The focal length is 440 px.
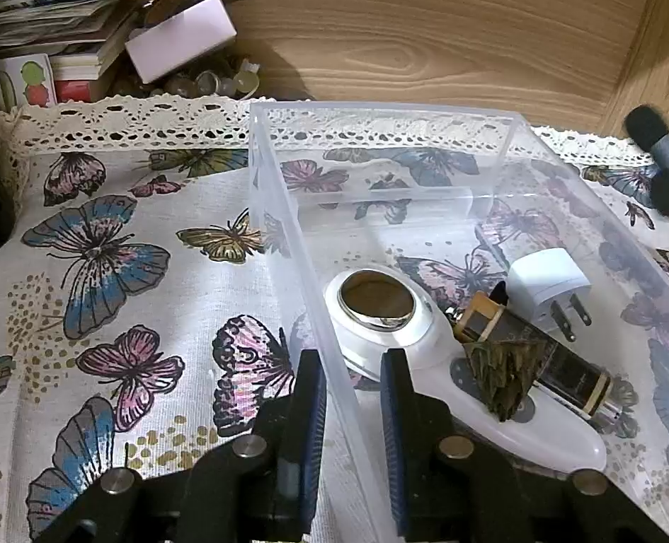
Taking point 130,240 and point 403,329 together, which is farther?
point 130,240

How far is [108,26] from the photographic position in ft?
0.699

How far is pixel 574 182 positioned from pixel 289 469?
0.202 meters

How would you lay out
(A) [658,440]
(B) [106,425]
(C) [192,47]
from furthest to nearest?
(C) [192,47], (A) [658,440], (B) [106,425]

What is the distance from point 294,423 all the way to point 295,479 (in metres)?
0.017

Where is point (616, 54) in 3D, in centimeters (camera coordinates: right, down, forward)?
(32.3, -24.8, 37.7)

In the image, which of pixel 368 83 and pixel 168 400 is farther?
pixel 368 83

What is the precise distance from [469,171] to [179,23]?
216 mm

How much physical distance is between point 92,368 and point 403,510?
0.157m

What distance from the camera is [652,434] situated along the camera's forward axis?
176 mm

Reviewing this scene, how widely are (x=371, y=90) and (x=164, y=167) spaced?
214mm

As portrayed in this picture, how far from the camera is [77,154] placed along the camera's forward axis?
0.240 meters

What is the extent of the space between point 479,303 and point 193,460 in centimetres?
13.7

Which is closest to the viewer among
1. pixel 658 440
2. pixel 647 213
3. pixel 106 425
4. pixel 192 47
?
pixel 106 425

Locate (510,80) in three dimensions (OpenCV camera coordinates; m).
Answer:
(0.182, -0.198, 0.394)

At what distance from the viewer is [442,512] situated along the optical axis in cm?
6.6

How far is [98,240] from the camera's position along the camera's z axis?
0.705 feet

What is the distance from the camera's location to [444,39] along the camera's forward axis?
35.4cm

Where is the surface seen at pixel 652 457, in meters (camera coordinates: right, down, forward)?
(0.163, 0.099, 0.166)

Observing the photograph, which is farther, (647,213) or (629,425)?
(647,213)

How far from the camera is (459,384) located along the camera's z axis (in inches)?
6.42

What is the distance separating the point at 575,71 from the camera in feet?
1.285

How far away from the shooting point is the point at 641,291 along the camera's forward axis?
6.65 inches
